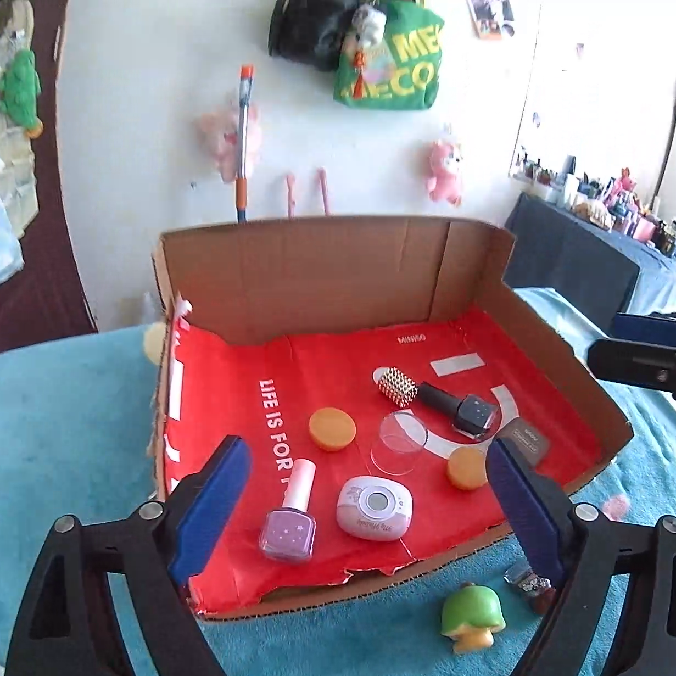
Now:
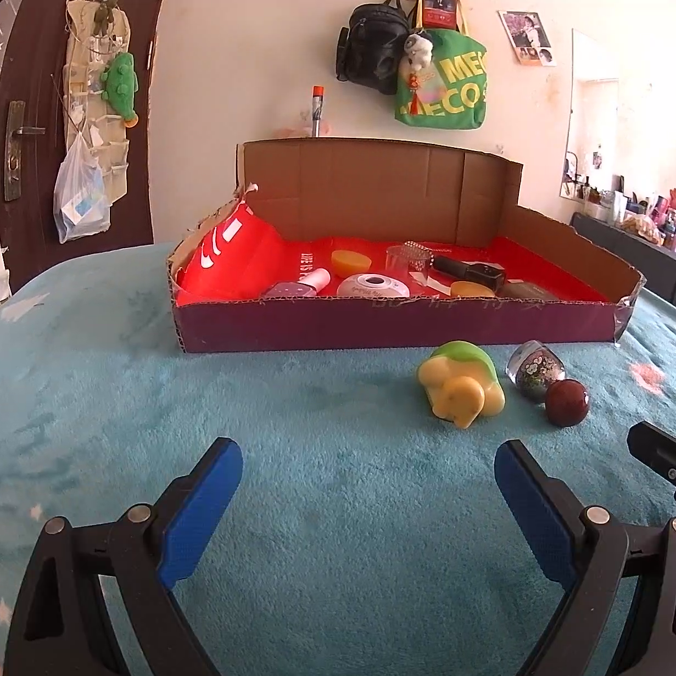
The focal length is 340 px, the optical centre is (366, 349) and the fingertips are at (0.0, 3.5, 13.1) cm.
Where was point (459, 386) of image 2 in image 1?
[475, 642]
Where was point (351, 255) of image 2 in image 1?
[332, 421]
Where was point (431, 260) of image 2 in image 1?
[416, 391]
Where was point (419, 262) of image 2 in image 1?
[403, 400]
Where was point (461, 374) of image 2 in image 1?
[476, 633]
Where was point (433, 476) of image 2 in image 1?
out of view
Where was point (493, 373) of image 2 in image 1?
[500, 618]
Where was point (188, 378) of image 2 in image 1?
[233, 647]
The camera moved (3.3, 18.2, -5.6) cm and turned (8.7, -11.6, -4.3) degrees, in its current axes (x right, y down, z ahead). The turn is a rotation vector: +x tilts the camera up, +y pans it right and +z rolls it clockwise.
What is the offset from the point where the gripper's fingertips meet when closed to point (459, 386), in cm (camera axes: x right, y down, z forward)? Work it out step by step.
Match in image 1: (475, 642)
Lens distortion: too large to triangulate
Depth by eye ≈ 15.1 cm
Right of the camera ≈ 4.3 cm
Down from the camera ≈ 1.7 cm
Offset = (right, down, depth) - fingertips = (4.3, 1.7, 15.1) - (0.0, 3.5, 13.1) = (4.3, -1.8, 2.0) cm
Would closing now pinch that exact spot? no
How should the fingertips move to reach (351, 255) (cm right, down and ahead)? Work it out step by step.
Match in image 1: (332, 421)
Lens distortion: small
With the camera's turn undone = (332, 421) rotated by (-8.7, 11.6, 4.3) degrees = (394, 477)
Disparity in y = 477 - 255 = 222 px
Pixels from centre = 477 - 349 = 128 px
Depth = (focal length × move down - pixels from centre × move ahead) / disparity = (340 × 18.2 - 128 × (-5.6)) / 222 = (6188 - (-716.8)) / 222 = 6904.8 / 222 = 31.1 cm
Right of the camera ≈ -1.4 cm
Down from the camera ≈ -8.9 cm
Offset = (right, down, depth) - fingertips = (-1.4, -8.9, 31.1) - (0.0, 3.5, 13.1) = (-1.4, -12.4, 18.0) cm
Would closing now pinch that exact spot? no
